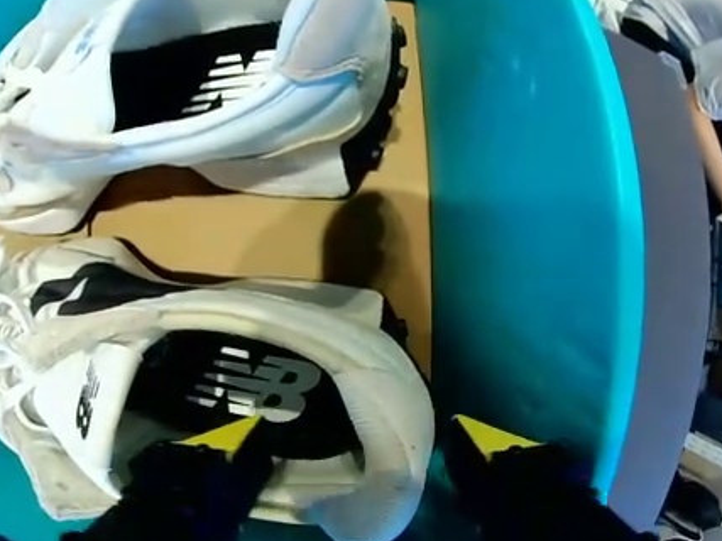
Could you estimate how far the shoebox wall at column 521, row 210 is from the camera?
103 mm

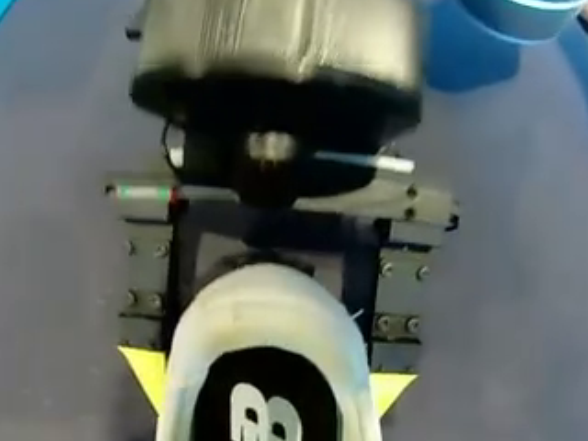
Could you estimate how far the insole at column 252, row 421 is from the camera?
126 mm

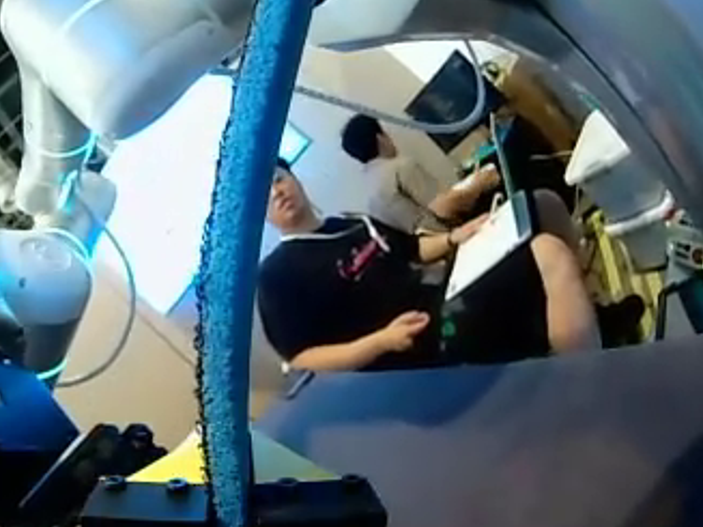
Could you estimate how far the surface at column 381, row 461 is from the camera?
424 mm

